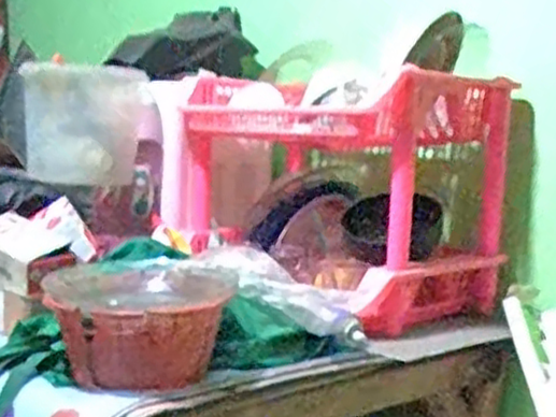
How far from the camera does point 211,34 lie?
143.8cm

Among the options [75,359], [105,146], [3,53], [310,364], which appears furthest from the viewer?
[3,53]

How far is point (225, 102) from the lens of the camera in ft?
4.196

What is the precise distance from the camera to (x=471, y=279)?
1.162 meters

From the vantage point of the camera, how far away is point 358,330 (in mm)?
982

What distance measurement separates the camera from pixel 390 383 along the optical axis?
100.6cm

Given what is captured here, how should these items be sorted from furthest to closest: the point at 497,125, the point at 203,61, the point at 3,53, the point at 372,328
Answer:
the point at 3,53 → the point at 203,61 → the point at 497,125 → the point at 372,328

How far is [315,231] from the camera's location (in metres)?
1.213

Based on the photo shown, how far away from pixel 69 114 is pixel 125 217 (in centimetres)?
22.0

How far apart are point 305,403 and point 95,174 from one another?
0.585 m

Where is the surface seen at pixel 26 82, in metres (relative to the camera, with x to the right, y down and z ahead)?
(-0.388, -0.195, 1.193)

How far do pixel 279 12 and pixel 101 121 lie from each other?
1.768 feet

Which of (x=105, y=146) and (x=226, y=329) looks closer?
(x=226, y=329)

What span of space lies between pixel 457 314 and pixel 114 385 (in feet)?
1.793

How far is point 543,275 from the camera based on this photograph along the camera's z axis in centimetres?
116.4

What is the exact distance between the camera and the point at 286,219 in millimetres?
1237

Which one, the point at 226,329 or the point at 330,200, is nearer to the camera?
the point at 226,329

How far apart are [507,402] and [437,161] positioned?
382 mm

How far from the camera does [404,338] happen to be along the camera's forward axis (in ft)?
3.405

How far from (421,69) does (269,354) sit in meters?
0.412

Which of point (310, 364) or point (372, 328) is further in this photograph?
point (372, 328)

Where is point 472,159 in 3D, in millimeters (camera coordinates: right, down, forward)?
(308, -77, 1250)

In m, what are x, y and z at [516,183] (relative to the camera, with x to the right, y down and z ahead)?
(0.357, -0.038, 1.185)
